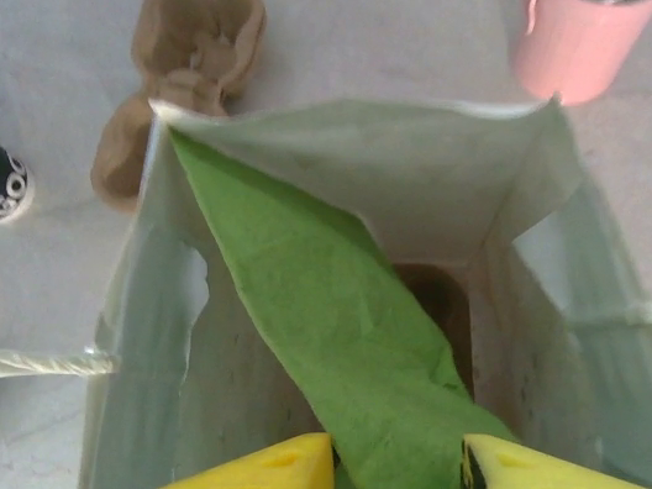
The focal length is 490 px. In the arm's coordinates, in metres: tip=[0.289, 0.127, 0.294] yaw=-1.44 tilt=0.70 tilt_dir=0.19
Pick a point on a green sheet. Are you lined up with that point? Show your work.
Green sheet: at (350, 335)
Where the gripper would land if it went straight down: (398, 456)
Gap right in the picture ≈ -0.014 m
Gap up in the picture ≈ 0.028 m
Picture right, in the arm's axes = (cos(yaw), sin(yaw)) = (cos(-1.44), sin(-1.44)) = (0.130, -0.991)
Picture up, in the arm's axes = (-sin(yaw), cos(yaw)) = (0.991, 0.130)
Move = gap right × picture right + gap up × picture up = -0.014 × (0.130, -0.991) + 0.028 × (0.991, 0.130) = (0.026, 0.018) m
Goal = tip + move = (0.289, 0.127) + (0.026, 0.018) = (0.315, 0.145) m
Length of the move = √(0.026² + 0.018²) = 0.032 m
Lined up (within 0.02 m)? 0.032 ≥ 0.02, so no
